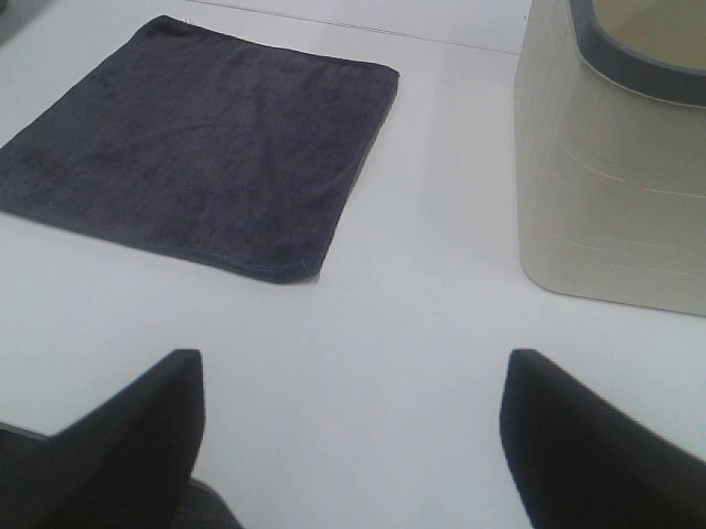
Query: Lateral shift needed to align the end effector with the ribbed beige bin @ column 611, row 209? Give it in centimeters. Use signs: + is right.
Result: +17.0
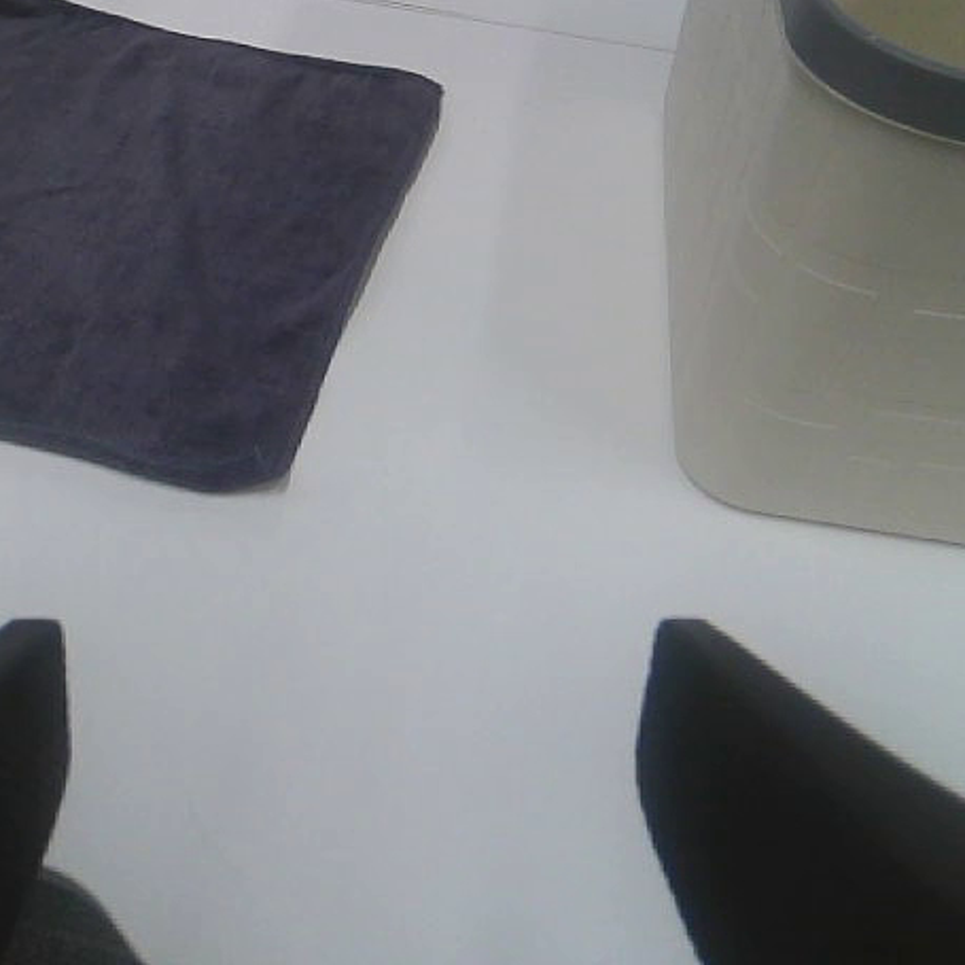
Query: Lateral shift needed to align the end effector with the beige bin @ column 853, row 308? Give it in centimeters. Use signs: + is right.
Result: +16.4
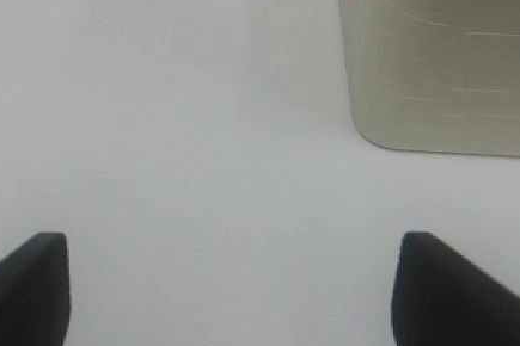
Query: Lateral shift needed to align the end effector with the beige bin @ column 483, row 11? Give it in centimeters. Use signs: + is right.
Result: +14.4
